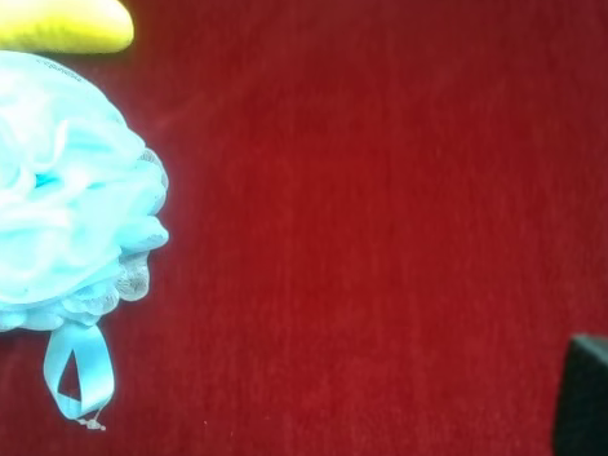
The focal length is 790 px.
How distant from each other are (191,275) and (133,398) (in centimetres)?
7.2

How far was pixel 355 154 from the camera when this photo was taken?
456 millimetres

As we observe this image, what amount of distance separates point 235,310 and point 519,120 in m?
0.197

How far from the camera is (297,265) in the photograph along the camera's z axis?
0.415 meters

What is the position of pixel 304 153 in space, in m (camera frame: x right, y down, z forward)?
(0.000, -0.043, 0.460)

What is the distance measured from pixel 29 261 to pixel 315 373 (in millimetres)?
141

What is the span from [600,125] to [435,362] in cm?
17.7

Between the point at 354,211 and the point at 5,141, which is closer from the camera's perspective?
the point at 5,141

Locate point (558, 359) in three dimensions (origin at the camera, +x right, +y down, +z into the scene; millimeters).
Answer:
(117, 61, 370)

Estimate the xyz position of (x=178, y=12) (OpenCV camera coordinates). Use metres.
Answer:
(-0.086, -0.147, 0.542)

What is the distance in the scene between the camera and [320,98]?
484mm

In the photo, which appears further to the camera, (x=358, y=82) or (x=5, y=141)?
(x=358, y=82)

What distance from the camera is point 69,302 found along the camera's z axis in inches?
14.33

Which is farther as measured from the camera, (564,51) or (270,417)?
(564,51)

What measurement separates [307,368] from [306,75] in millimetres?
200

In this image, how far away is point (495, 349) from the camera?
37.7 cm

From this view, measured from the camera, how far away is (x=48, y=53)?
52.9 centimetres

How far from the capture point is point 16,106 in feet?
1.142

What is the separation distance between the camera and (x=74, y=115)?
1.185 feet

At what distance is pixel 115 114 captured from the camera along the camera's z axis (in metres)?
0.391

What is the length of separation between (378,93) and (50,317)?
234 mm
